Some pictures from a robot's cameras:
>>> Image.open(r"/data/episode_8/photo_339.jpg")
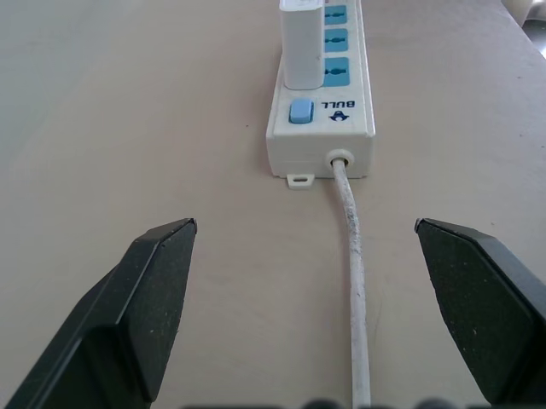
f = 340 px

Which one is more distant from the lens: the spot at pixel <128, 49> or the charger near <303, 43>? The spot at pixel <128, 49>
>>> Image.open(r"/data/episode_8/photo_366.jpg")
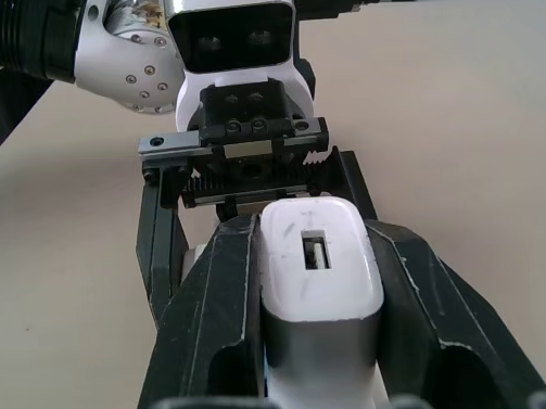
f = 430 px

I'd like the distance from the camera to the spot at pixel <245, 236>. 0.082 m
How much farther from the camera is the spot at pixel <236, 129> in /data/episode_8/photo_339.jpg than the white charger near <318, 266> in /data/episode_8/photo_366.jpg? 0.161 m
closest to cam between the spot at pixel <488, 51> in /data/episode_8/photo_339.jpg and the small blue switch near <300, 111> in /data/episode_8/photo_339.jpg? The small blue switch near <300, 111> in /data/episode_8/photo_339.jpg
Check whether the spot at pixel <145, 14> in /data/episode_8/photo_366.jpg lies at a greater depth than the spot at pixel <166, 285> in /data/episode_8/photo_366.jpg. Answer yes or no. Yes
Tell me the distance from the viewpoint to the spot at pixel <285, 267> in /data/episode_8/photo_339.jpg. 0.172 m
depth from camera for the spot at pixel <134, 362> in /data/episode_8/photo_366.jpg 0.162 m
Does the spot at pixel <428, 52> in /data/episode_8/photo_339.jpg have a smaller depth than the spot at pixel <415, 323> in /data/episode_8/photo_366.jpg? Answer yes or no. No
